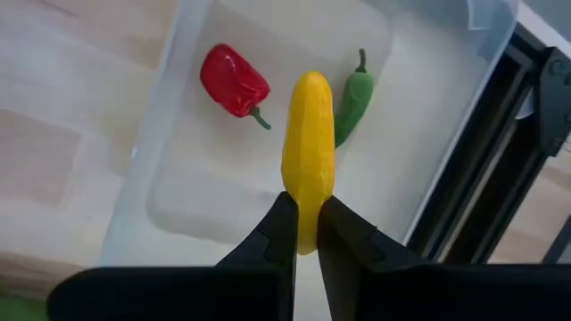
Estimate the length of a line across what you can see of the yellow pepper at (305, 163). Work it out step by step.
Actual span ≈ 1.8 cm
Endpoints: (282, 163), (335, 163)
Span in the image = 335 − 282 = 53 px
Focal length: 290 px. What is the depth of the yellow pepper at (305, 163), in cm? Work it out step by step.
Depth = focal length × actual span / span in the image = 290 × 1.8 / 53 = 9.8 cm
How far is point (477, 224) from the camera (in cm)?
24.9
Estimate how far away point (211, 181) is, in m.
0.173
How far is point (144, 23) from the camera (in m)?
0.141
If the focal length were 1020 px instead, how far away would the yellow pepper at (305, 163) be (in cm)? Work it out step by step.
Depth = focal length × actual span / span in the image = 1020 × 1.8 / 53 = 34.6 cm
